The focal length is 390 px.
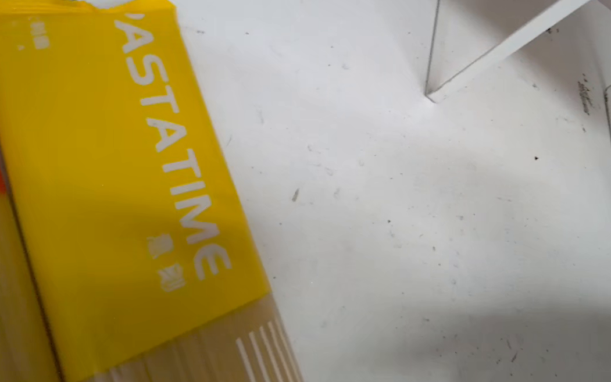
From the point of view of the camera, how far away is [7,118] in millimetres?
154

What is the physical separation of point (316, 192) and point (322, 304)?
6.1 cm

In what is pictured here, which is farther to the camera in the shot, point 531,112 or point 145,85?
point 531,112

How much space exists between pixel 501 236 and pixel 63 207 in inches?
11.42

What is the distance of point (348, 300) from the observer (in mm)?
220

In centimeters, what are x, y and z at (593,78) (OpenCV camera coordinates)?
(37.6, -13.7, 49.9)

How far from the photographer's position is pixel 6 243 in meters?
0.141

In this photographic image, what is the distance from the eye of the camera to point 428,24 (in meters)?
0.352

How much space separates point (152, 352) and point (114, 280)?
2.9cm

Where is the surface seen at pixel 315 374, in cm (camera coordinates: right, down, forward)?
(0.5, 8.6, 19.7)

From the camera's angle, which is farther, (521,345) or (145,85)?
(521,345)

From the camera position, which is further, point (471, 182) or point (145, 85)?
point (471, 182)

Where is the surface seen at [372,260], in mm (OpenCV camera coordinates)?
(41, 39, 237)

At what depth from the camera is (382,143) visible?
10.76 inches

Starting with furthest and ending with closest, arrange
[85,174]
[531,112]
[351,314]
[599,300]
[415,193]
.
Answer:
[531,112] > [599,300] > [415,193] > [351,314] > [85,174]

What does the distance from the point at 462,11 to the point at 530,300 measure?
26.4 cm

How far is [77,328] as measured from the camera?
0.142m

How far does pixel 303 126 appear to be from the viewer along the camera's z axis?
0.803ft

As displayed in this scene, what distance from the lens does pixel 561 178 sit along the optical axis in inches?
14.81

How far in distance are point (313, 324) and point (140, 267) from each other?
0.094 metres

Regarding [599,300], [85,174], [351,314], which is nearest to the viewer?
[85,174]

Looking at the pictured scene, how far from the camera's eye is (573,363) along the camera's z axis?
29.6 cm
